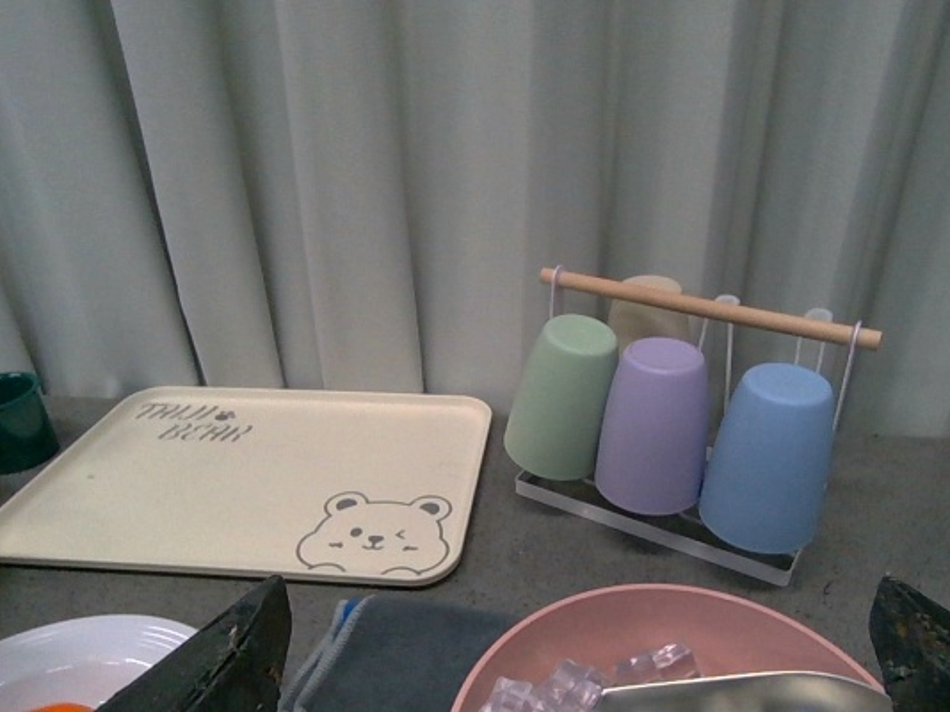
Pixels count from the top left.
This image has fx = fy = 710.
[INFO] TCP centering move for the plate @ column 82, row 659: left: 0.265 m, then down: 0.259 m
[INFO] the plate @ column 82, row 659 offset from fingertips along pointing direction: 0.223 m
